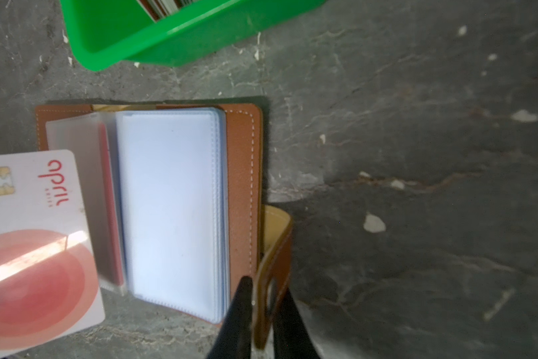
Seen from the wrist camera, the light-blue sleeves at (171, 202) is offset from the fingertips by 4.5 cm to the left.
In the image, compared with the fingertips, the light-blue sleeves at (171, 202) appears higher.
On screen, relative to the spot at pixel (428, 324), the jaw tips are higher.
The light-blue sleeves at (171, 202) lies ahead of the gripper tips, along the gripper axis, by 3.2 cm.
